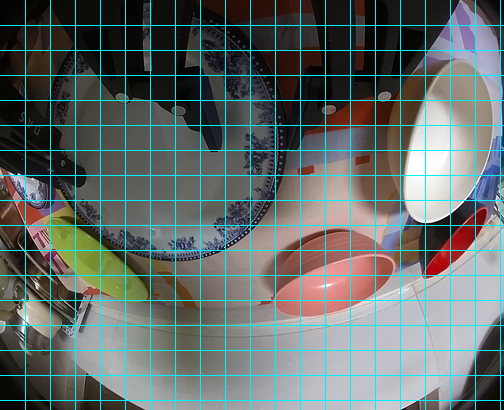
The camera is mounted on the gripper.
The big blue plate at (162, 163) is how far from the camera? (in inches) Roughly 5.2 inches.
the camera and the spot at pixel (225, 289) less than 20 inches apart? Yes.
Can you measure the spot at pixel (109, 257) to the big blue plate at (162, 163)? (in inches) My estimate is 8.2 inches.
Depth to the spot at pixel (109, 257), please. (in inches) It's roughly 8.6 inches from the lens.
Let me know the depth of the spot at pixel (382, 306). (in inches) Approximately 8.2 inches.
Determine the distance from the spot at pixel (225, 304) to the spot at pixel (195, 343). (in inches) My estimate is 3.7 inches.
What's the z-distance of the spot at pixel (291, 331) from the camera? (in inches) Close to 9.0 inches.
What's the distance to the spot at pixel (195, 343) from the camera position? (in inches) Maybe 9.3 inches.
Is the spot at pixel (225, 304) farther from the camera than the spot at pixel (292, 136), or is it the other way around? Farther: the spot at pixel (225, 304)
